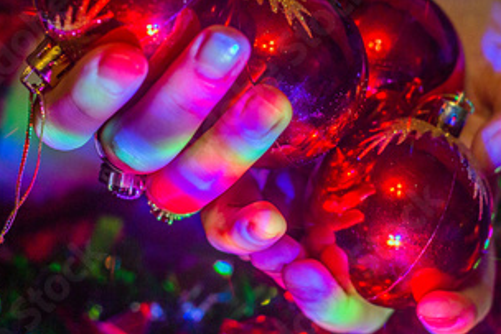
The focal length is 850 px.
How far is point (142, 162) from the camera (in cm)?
21.8
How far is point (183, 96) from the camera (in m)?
0.207
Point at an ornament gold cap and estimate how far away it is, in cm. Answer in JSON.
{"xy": [119, 176], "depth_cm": 23.1}
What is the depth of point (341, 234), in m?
0.241
